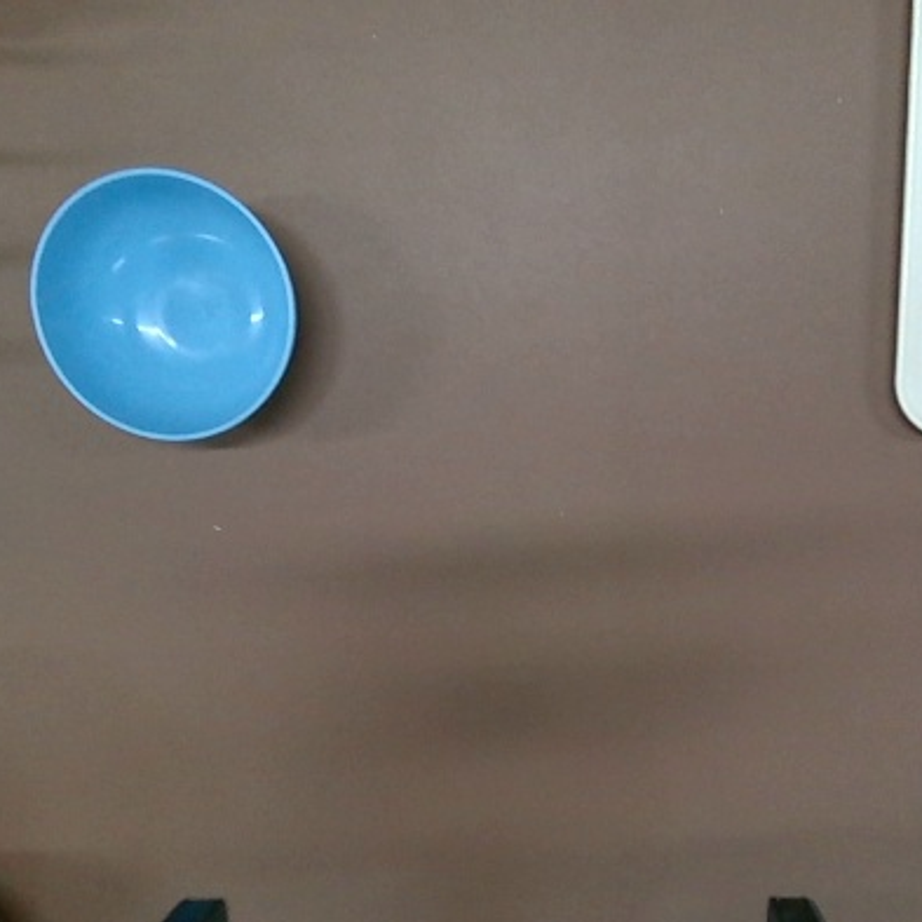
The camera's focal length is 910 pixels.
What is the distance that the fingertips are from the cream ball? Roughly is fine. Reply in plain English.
There isn't a cream ball in this view.
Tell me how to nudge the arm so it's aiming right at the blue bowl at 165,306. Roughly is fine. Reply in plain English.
21 cm to the left and 18 cm up in the tool frame.
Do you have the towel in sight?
Nope.
